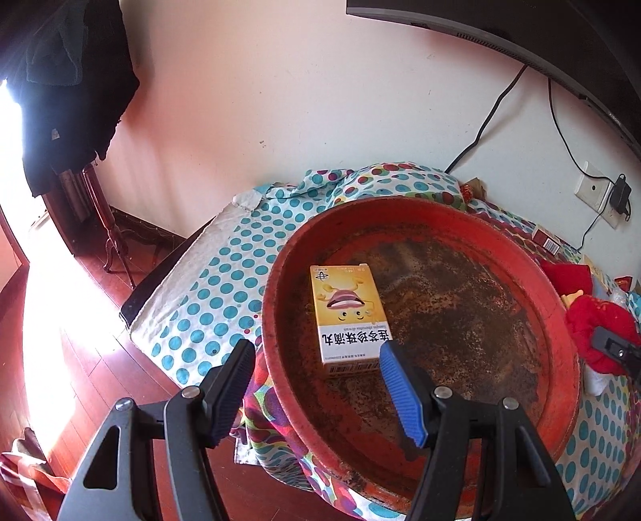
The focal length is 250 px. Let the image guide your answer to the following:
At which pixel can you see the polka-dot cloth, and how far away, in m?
(224,289), 0.409 m

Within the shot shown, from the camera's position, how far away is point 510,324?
200 mm

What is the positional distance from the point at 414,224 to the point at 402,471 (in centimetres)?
27.6

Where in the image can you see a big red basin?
(560, 360)

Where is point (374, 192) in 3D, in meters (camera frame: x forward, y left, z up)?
(0.338, -0.085, 0.125)

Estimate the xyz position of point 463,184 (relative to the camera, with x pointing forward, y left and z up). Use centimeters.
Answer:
(39.3, -28.6, 18.0)

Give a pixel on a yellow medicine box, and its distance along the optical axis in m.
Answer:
(347, 317), 0.168 m

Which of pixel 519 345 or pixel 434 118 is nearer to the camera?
pixel 519 345

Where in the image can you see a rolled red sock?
[596,321]

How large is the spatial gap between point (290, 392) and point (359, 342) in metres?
0.06

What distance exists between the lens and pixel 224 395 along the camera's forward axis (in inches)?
2.92

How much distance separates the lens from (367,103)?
390 mm

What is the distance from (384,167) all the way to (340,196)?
0.326 feet

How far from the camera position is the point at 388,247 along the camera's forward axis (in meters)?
0.27

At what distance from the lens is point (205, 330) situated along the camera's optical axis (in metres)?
0.35

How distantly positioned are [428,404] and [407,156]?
488 millimetres

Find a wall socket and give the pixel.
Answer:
(596,192)

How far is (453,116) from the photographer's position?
33.2 cm

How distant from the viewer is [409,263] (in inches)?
10.01

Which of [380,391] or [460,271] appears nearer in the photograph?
[380,391]

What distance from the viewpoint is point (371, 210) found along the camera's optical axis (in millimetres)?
276
